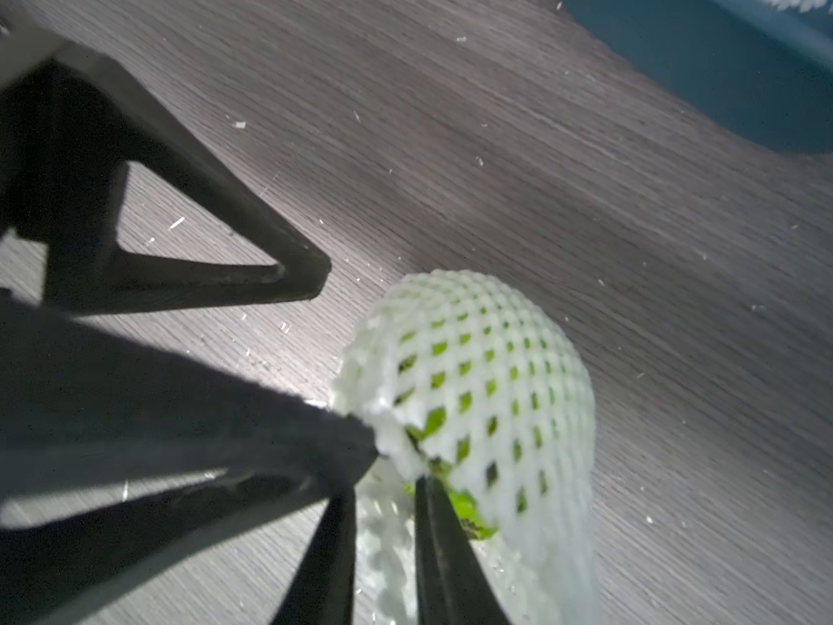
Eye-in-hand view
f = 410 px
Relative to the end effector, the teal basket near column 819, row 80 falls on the right.
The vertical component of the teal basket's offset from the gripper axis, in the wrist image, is 8.0 cm up.
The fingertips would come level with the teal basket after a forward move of 4.8 cm.
